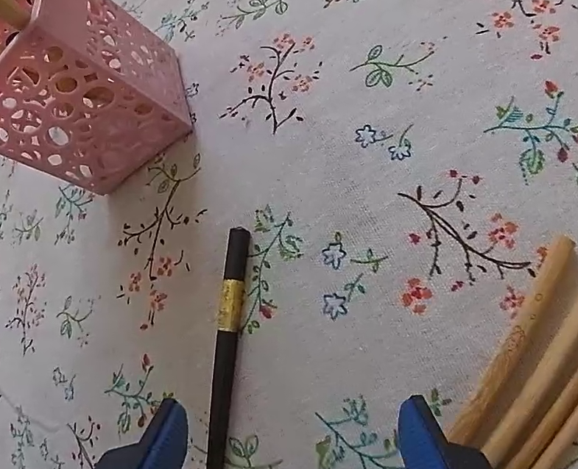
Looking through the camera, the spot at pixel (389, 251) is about 0.153 m away.
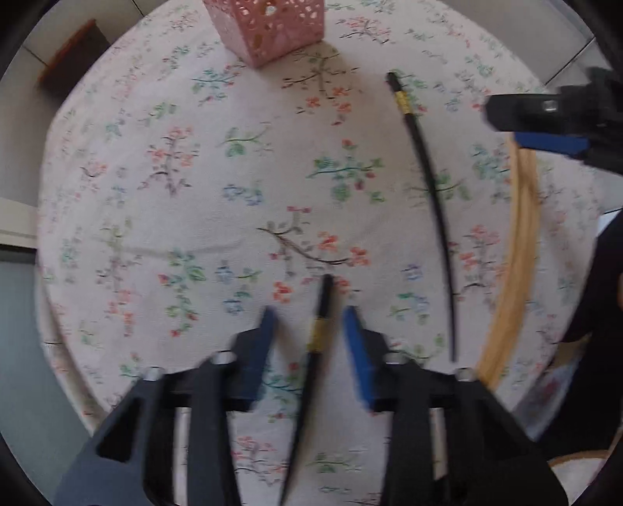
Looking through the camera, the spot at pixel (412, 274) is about 0.122 m away.
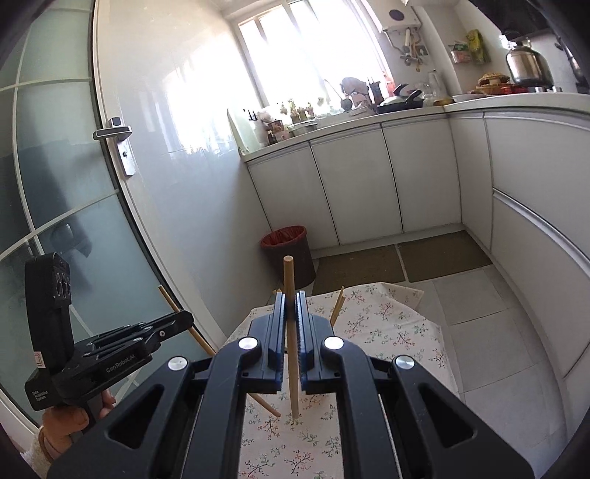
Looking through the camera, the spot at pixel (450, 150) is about 0.933 m away.
